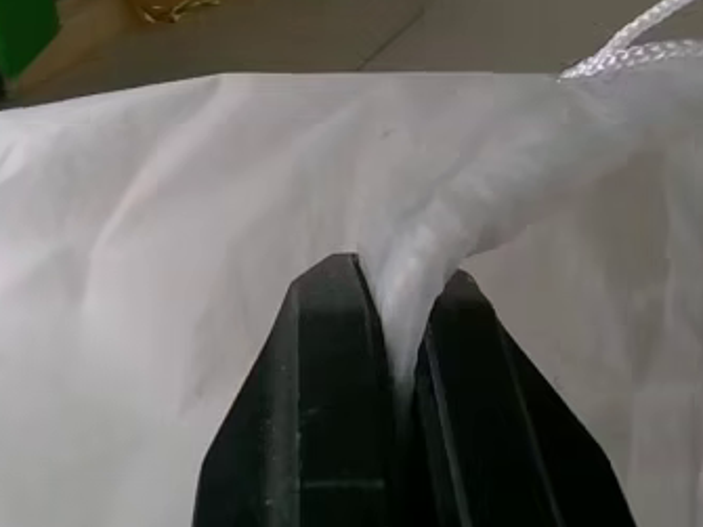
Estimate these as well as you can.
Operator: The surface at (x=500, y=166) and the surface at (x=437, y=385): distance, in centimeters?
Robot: approximately 2.4 centimeters
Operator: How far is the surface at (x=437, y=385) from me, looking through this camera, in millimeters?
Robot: approximately 69 millimeters
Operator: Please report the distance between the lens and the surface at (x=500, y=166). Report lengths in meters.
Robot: approximately 0.082 meters
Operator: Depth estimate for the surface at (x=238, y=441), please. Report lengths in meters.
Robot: approximately 0.067 meters
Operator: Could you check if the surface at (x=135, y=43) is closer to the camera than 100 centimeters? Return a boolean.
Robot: true
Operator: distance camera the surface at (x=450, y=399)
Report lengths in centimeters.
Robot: approximately 6.8 centimeters
